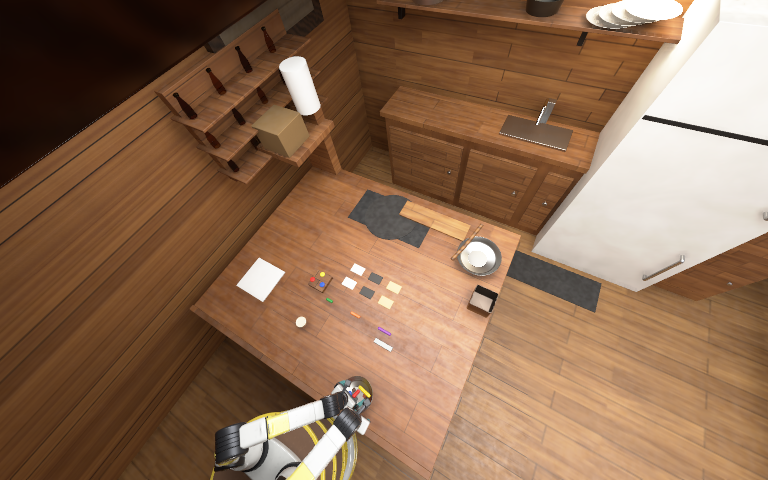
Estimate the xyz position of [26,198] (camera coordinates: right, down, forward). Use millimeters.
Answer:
(-1531, -178, 1177)

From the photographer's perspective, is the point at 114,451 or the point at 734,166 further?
the point at 114,451

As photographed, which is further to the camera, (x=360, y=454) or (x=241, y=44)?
(x=360, y=454)

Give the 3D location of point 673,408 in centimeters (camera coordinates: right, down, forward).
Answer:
(212.6, 123.7, 201.8)

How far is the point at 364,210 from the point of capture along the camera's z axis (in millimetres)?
2111

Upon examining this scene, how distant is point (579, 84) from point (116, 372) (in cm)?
373.6

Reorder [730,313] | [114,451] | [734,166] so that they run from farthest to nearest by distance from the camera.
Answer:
[730,313] → [114,451] → [734,166]

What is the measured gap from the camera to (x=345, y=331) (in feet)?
5.54

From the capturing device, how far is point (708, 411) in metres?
1.99

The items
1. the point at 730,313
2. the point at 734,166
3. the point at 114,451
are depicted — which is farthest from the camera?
the point at 730,313

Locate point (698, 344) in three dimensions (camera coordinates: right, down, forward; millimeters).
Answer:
(2513, 835, 2196)

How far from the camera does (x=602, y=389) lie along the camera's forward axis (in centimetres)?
211.7

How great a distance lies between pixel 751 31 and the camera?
1.01m

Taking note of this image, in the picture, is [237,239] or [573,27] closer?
[573,27]

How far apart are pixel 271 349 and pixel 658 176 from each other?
97.93 inches

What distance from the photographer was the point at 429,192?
10.163 ft

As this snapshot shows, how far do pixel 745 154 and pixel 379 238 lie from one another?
1.92 metres

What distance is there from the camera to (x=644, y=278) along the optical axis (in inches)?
85.47

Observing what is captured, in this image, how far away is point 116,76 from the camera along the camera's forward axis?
156 millimetres

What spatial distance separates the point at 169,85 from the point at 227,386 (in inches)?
91.08

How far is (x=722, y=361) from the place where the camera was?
83.68 inches

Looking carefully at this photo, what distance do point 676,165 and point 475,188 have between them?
4.439 ft

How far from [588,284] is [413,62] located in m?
2.55
